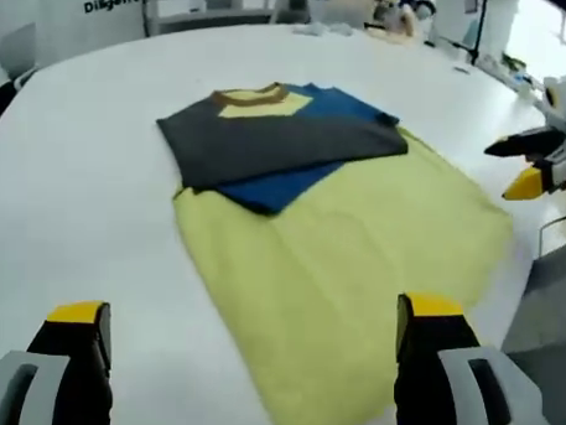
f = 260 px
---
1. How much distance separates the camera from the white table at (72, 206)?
around 20.7 centimetres
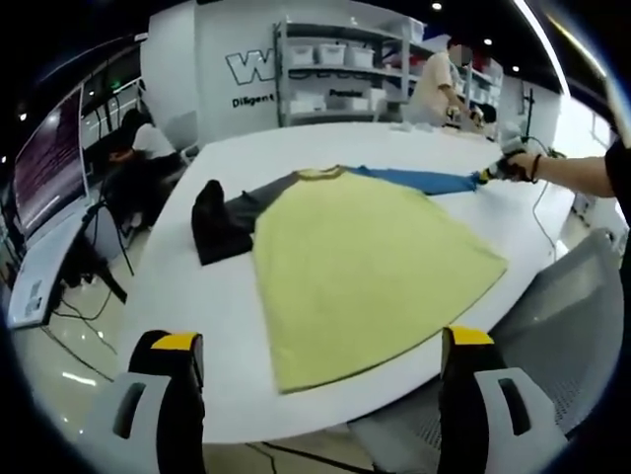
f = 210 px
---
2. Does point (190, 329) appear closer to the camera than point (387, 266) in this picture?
yes
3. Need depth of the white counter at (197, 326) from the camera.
around 20.0 centimetres
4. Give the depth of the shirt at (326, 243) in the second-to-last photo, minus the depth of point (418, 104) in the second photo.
-105.6 centimetres
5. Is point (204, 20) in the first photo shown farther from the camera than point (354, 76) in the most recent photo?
no
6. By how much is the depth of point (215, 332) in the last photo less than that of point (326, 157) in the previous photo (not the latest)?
9.6 centimetres
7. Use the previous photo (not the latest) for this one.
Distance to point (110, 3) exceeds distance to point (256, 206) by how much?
around 114.2 centimetres
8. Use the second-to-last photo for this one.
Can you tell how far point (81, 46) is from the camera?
around 146.5 centimetres
